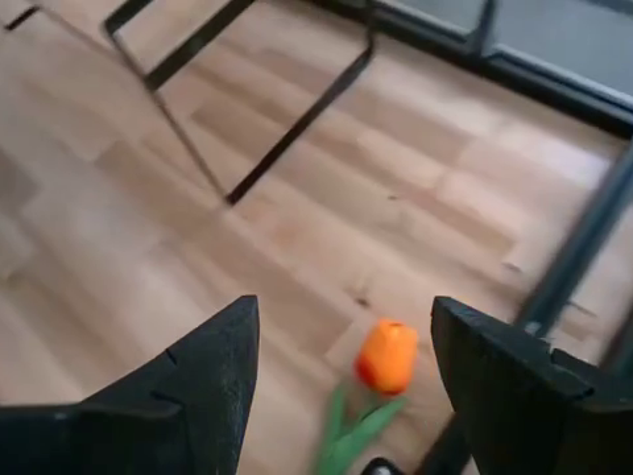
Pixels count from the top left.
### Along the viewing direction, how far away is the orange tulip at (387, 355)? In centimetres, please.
26.3cm

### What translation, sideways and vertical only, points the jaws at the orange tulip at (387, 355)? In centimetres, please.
3.4cm to the right, then 10.5cm down

